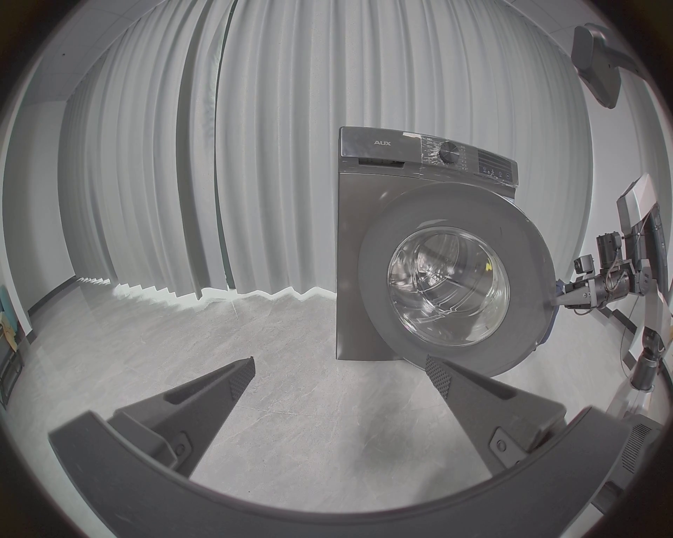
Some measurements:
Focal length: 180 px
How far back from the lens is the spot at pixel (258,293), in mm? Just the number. 1208
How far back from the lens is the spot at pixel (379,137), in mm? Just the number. 395
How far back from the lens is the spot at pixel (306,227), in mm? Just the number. 1061
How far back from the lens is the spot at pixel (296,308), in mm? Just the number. 1088
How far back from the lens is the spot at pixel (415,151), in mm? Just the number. 400
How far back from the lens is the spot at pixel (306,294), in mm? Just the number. 1215
